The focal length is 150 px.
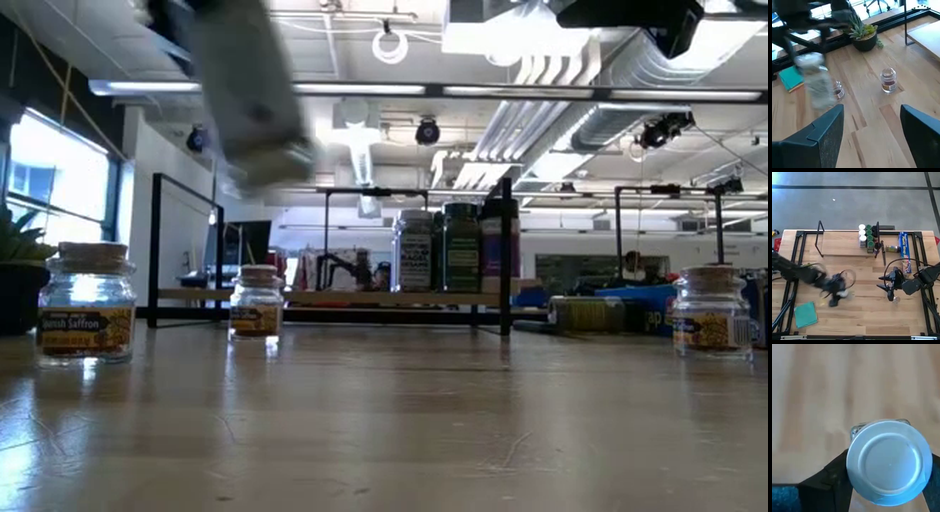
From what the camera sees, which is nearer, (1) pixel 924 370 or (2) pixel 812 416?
(2) pixel 812 416

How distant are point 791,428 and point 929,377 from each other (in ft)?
0.96

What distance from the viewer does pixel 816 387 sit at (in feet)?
0.95

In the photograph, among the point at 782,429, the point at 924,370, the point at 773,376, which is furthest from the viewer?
the point at 924,370

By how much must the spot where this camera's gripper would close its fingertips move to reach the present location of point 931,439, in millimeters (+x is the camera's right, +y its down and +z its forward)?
(123, 2, 166)

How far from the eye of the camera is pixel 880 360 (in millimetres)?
318

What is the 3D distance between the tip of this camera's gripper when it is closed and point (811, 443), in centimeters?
18.0

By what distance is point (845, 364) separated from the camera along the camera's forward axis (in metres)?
0.31

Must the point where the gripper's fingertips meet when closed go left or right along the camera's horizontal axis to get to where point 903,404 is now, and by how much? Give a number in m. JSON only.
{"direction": "right", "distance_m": 0.074}

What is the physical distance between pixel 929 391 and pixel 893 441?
279mm

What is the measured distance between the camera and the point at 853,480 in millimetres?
78

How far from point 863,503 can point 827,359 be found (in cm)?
27.6

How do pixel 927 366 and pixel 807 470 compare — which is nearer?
pixel 807 470

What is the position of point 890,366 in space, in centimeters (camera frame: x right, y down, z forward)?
(7.4, -13.1, 31.5)

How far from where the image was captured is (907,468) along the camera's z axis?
7.2cm

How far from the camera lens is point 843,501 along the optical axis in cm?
6.5

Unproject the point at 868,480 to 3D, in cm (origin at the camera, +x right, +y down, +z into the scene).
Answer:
(0.6, 2.6, 7.5)

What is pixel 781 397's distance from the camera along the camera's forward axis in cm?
28.1

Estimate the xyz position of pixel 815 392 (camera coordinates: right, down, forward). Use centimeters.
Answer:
(-7.4, -6.6, 28.8)

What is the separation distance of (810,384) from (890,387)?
0.15 metres

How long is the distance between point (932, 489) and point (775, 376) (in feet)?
1.03

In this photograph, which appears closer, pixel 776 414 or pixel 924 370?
pixel 776 414

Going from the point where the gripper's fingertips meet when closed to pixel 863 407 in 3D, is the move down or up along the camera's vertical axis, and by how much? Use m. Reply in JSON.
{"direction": "up", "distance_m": 0.058}

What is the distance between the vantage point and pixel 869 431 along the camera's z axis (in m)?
0.08

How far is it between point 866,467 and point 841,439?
19.2 cm

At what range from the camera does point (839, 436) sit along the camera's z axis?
0.27 metres

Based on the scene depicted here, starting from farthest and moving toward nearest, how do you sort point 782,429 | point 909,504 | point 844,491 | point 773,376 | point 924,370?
point 924,370 → point 773,376 → point 782,429 → point 909,504 → point 844,491
